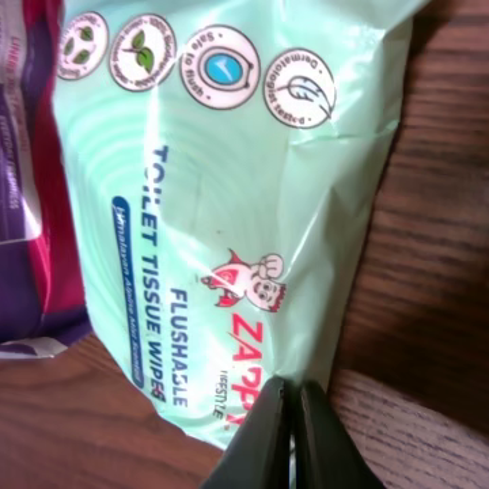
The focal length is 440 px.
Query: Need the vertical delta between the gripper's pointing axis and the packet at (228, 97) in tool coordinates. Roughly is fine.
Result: Up 61 mm.
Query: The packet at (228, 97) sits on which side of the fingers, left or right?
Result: Left.
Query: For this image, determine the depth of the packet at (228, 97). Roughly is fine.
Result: About 84 mm.
